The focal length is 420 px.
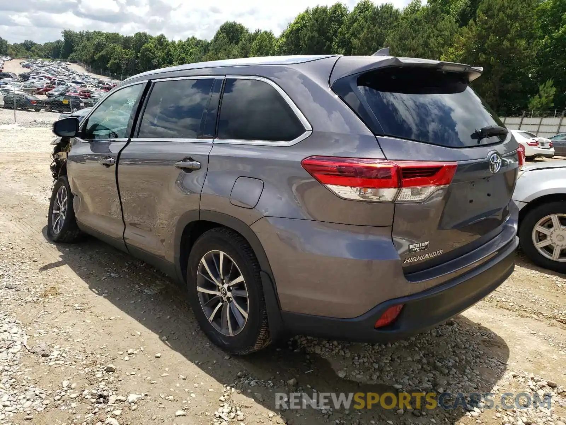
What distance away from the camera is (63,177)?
4836mm

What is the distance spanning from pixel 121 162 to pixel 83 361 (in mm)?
1603

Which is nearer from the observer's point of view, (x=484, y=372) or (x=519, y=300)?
(x=484, y=372)

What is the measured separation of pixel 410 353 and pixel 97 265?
10.5 feet

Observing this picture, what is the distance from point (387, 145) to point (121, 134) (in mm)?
2584

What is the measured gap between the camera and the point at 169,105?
329 centimetres

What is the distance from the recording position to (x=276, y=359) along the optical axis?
284cm

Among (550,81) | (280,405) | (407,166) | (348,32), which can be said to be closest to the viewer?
(407,166)

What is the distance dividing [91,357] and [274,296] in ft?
4.50

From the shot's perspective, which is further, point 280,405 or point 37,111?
point 37,111

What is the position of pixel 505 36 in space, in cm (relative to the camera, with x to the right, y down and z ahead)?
(2022, -1598, 3812)

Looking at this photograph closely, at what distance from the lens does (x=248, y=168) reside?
248 centimetres

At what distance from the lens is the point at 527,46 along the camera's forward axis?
3888 cm

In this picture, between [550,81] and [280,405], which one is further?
[550,81]

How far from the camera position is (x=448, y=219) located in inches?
88.5

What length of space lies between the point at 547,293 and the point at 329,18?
6358 cm

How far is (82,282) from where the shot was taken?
13.0ft

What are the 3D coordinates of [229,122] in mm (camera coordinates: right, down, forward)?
(-357, -599, 2781)

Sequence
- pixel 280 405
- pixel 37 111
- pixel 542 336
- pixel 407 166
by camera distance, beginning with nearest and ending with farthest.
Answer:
pixel 407 166
pixel 280 405
pixel 542 336
pixel 37 111

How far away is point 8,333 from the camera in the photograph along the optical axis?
119 inches

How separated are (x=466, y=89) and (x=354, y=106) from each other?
1.02 meters

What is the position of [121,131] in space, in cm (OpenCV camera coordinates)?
(-144, -73, 376)

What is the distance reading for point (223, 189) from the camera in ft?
8.50
